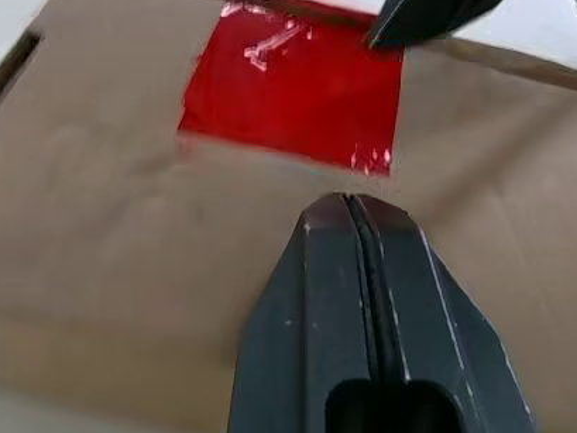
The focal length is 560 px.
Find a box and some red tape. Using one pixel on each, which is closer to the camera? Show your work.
Box: at (76, 253), depth ~ 9.1 cm
Red tape: at (289, 83), depth ~ 12.3 cm
Depths: 9.1 < 12.3
Closer to the camera: box
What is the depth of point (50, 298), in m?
0.087
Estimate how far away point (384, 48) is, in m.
0.129
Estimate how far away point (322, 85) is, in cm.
12.4
